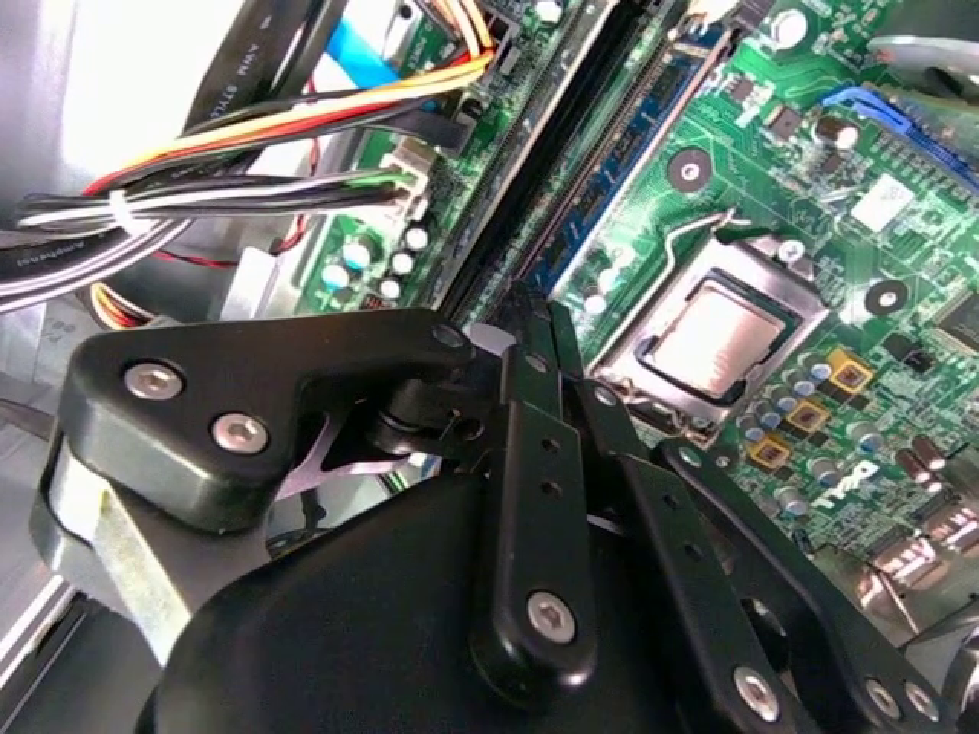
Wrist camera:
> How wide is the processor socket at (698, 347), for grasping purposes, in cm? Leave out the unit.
5.9
